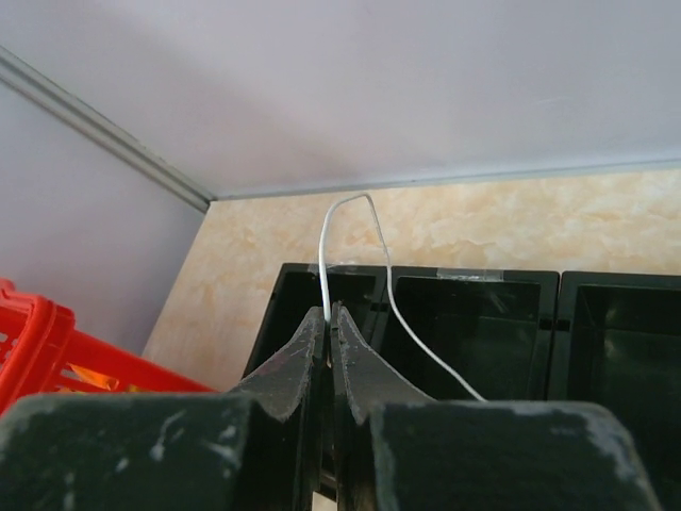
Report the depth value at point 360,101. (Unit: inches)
15.5 inches
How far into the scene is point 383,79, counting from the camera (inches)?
14.2 inches
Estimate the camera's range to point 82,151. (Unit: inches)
23.2 inches
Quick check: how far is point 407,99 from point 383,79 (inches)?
1.1 inches
